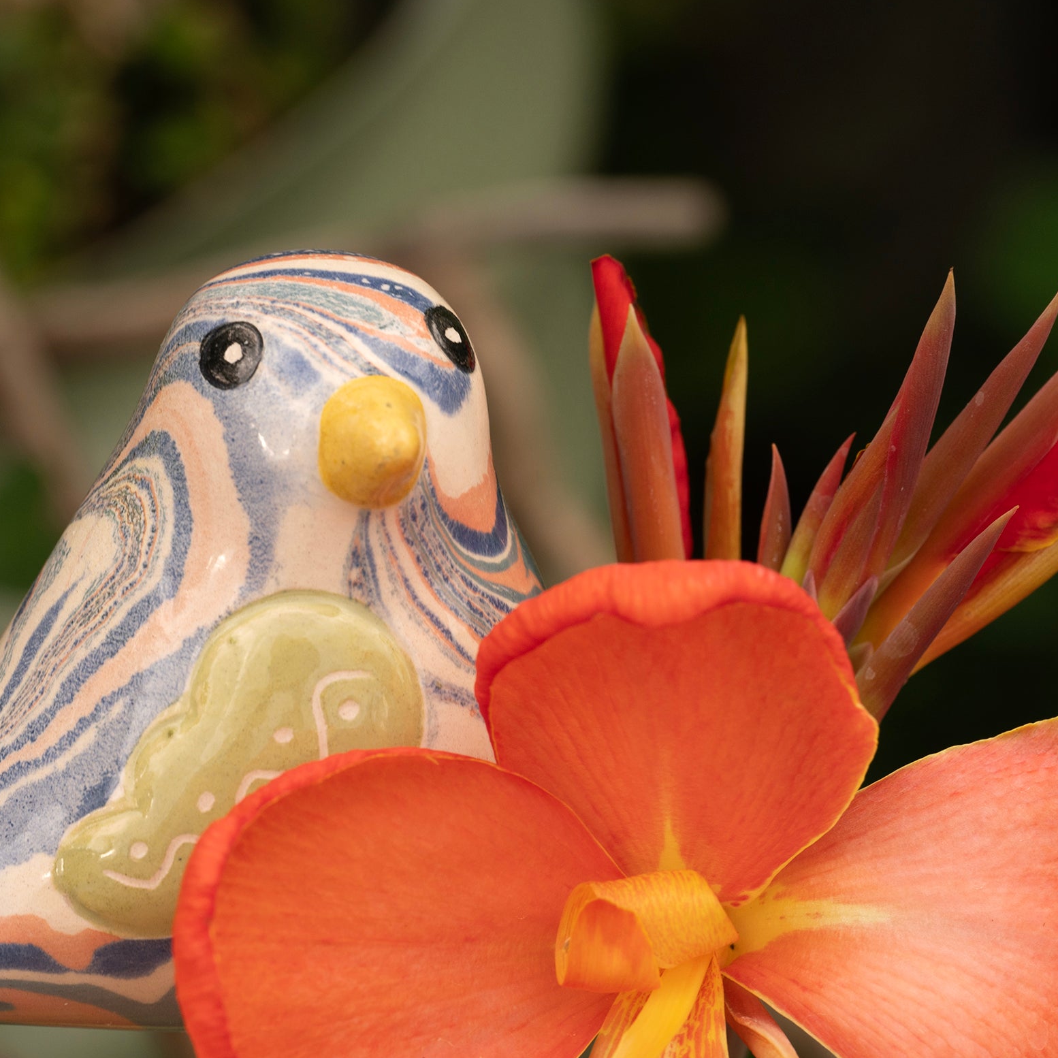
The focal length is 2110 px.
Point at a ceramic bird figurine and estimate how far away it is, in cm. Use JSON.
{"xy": [180, 660], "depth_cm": 21.9}
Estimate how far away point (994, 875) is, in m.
0.203
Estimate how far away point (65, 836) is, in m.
0.216
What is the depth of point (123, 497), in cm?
22.9
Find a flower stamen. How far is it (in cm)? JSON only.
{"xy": [648, 1040], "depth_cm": 20.1}
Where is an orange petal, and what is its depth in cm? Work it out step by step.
Position in the image: (382, 950)
Opposite edges: (195, 1046), (592, 841)
Span in pixels = sqrt((592 - 195)**2 + (1046 - 841)**2) = 447 px
Physical span ~ 4.2 cm
Distance from the camera = focal length * physical span / span in pixels = 2110 * 4.2 / 447 = 19.8 cm
